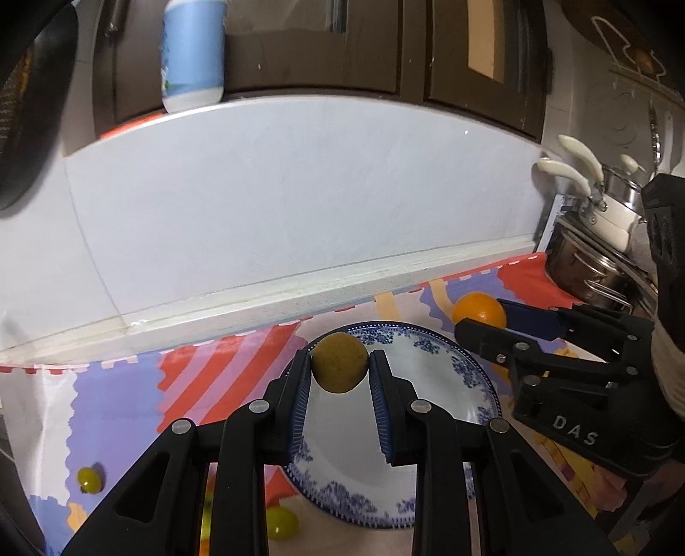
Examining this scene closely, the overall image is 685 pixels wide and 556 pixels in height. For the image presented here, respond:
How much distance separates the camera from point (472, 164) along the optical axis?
28.4 cm

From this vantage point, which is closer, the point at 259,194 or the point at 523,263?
the point at 259,194

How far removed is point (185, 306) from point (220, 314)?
4.3cm

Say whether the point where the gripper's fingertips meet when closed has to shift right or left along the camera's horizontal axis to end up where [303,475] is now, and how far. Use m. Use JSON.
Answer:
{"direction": "left", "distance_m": 0.028}

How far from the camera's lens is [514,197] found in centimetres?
35.4

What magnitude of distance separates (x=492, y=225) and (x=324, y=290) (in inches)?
11.76

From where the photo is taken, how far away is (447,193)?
0.299 metres

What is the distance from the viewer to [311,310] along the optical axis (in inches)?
12.06

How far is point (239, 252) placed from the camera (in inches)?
9.72

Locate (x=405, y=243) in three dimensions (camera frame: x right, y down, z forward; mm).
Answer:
(84, -61, 323)

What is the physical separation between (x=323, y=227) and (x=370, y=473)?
23.6cm

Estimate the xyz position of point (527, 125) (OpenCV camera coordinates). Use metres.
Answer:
(0.375, -0.332, 0.345)

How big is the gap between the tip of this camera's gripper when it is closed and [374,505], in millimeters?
131

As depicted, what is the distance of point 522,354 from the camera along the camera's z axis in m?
0.094

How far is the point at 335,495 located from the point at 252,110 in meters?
0.310

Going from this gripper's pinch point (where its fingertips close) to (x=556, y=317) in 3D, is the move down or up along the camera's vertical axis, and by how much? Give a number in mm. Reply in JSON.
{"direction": "up", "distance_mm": 19}

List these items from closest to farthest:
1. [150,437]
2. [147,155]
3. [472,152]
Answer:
[147,155], [150,437], [472,152]

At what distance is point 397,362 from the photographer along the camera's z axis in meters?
0.265

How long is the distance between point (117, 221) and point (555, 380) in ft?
1.048

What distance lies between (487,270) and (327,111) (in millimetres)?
351

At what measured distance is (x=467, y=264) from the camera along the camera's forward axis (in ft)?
1.237

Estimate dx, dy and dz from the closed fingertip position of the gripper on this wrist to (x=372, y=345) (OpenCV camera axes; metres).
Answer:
(0.036, 0.025, 0.151)

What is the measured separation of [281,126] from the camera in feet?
0.618

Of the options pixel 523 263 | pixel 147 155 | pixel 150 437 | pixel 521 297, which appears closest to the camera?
pixel 147 155

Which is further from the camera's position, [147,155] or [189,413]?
[189,413]

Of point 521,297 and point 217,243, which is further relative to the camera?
point 521,297

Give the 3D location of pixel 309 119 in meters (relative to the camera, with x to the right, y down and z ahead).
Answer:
(-0.026, -0.149, 0.193)
